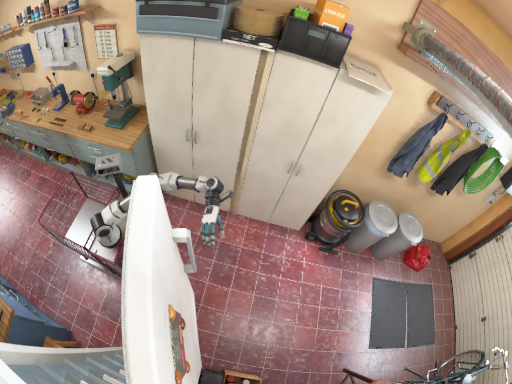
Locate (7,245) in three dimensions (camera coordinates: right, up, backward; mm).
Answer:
(-3093, -666, -1576)

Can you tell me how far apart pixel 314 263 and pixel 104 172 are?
2148 millimetres

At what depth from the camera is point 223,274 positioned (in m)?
2.12

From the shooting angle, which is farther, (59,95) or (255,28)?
(59,95)

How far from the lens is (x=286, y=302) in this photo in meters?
2.06

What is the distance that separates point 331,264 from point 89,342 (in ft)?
8.71

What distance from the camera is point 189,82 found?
4.404ft

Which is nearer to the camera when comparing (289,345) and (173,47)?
(173,47)

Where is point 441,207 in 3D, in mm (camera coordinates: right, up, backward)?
(2373, -198, -2258)

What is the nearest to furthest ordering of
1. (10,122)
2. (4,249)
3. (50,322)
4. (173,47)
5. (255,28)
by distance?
(255,28) < (173,47) < (50,322) < (4,249) < (10,122)

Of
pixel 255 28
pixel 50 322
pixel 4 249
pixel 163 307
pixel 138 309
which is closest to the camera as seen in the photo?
pixel 138 309

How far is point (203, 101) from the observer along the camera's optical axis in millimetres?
1449

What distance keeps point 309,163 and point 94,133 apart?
1.91 meters

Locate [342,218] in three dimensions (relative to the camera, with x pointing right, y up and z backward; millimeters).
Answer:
(820, -251, -2060)

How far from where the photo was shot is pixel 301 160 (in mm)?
1705

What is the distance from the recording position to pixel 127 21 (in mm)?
1308

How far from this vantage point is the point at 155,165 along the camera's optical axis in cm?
229.9

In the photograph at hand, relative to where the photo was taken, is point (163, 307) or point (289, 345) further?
point (289, 345)

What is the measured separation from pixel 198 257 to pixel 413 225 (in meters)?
2.31

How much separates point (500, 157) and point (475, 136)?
414 millimetres

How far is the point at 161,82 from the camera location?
1.36 m

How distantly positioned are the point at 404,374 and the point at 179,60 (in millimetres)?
3701

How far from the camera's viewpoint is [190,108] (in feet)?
4.96
